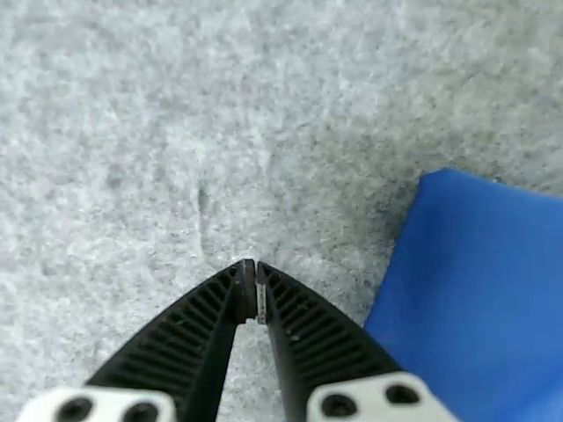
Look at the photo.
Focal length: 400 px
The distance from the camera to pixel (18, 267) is 5.3 in.
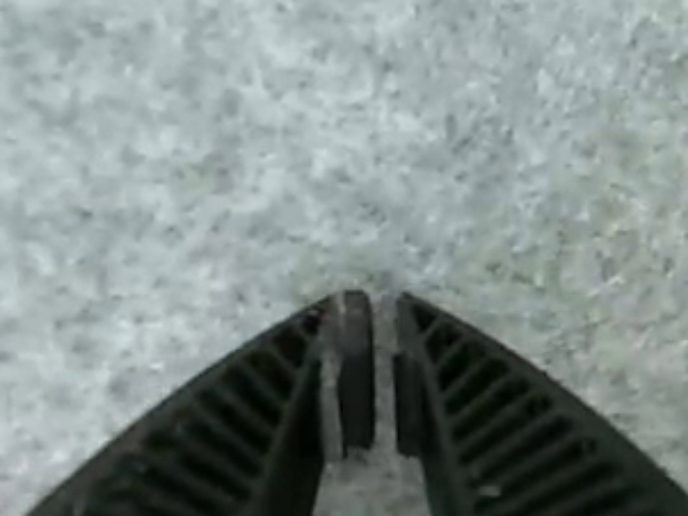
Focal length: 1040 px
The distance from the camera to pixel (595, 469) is 3.8 in.
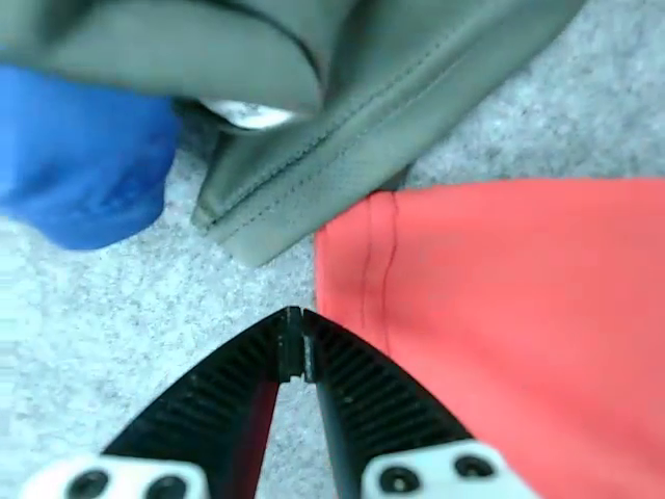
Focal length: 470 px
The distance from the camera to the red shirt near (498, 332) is 5.3 in.
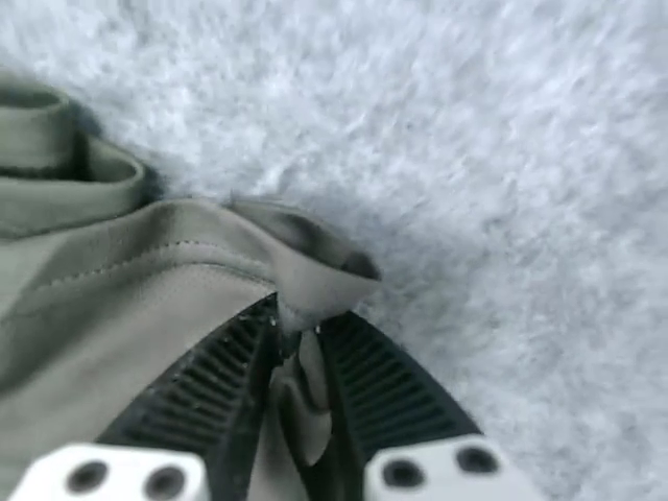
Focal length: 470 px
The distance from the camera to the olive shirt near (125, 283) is 4.8 in.
